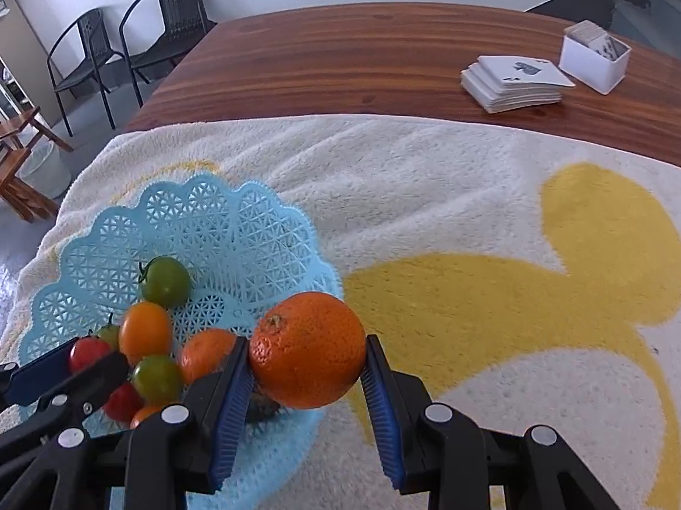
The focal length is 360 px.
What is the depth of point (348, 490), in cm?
15.4
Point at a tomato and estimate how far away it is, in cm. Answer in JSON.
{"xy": [88, 349], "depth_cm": 14.8}
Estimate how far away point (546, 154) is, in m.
0.242
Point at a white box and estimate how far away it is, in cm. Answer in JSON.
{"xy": [583, 63], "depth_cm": 27.8}
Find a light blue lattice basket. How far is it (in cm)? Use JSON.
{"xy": [247, 247], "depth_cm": 22.4}
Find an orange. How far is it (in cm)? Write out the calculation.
Position in the image: (308, 344)
Opposite edges: (255, 377), (361, 324)
Apparent size = √((361 - 255)² + (377 - 324)²) = 119 px
Real size ≈ 3.6 cm
Distance = focal length · real size / apparent size = 360 · 3.6 / 119 = 10.9 cm
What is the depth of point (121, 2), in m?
1.665
